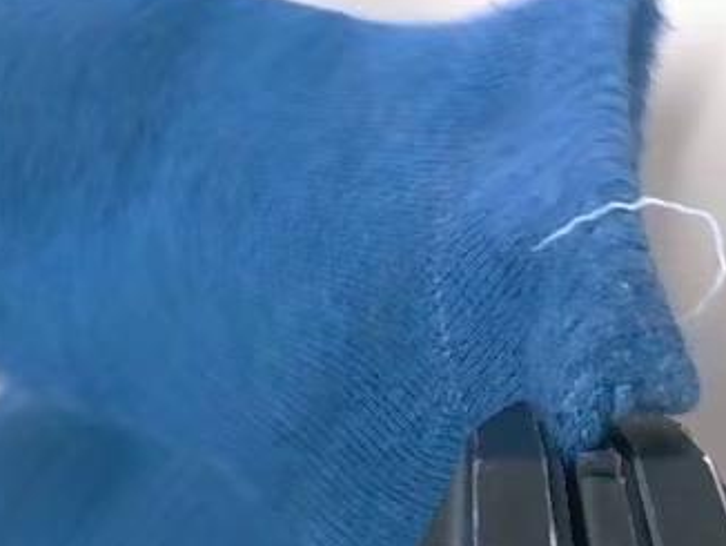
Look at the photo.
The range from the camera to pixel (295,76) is 15 centimeters.
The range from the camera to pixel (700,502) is 7 centimeters.
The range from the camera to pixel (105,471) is 16 centimeters.
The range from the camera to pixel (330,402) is 12 centimeters.
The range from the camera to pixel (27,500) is 17 centimeters.
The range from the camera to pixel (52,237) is 16 centimeters.
